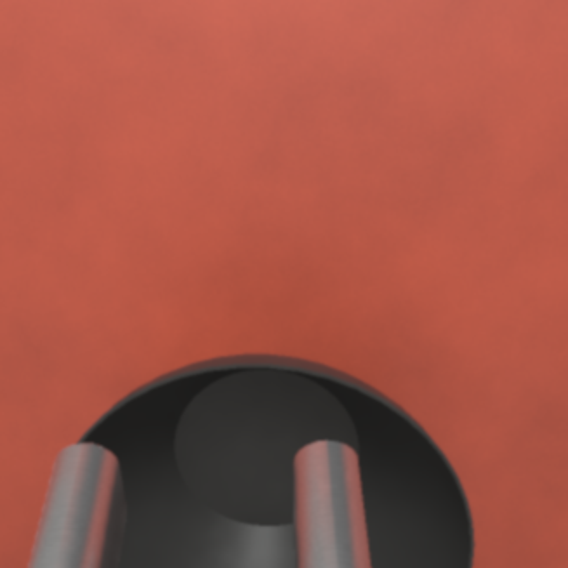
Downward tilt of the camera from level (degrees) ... 68
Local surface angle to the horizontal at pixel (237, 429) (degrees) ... 0
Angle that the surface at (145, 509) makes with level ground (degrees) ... 56
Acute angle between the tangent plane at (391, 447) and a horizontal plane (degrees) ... 56
